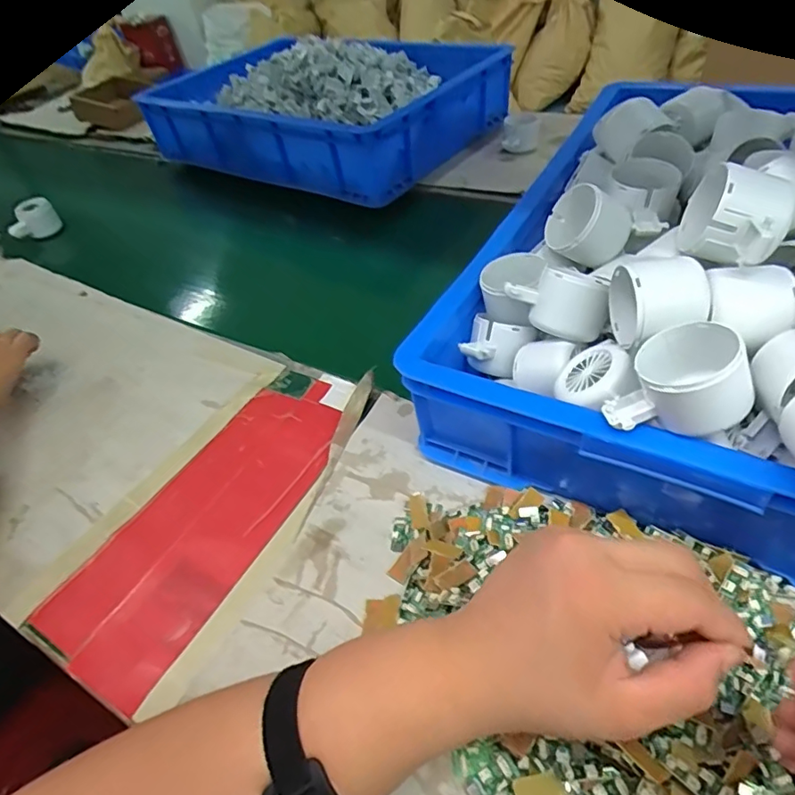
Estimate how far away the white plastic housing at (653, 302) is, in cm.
36.1
